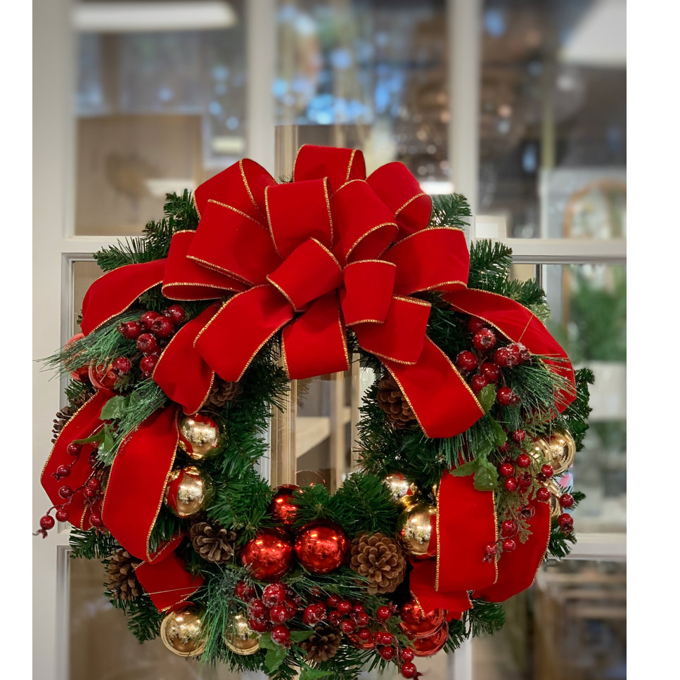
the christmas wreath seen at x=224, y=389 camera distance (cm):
111.5
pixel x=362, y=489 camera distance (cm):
112.4
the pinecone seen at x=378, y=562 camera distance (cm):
108.3
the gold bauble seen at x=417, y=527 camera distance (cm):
109.8
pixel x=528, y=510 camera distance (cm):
109.7
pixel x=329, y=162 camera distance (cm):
114.7
